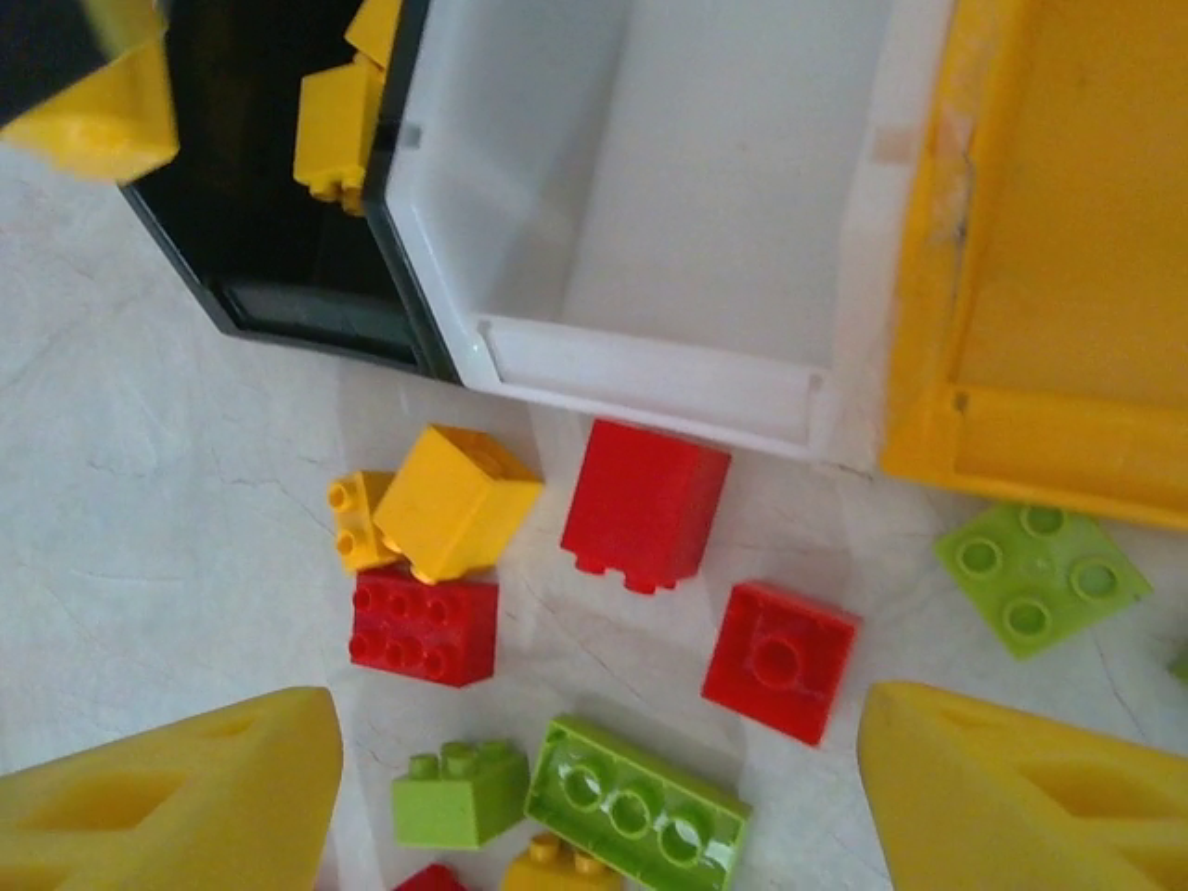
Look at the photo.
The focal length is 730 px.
### After turning the picture upside down, would the red block located at 645,503 end up nearer the top edge than the long green brick located at 635,808?
No

### If the green square plate located at 1038,578 were pushed a little toward the left edge of the frame, would it get farther from the centre?
No

### When shrinking the frame from the left edge only, which survives the crop longest, the long green brick located at 635,808 or the loose yellow block located at 455,503?
The long green brick

### To close the gap between the long green brick located at 635,808 and the loose yellow block located at 455,503 by moving only the long green brick located at 635,808, which way should the arm slide it in the image, left or right?
Left

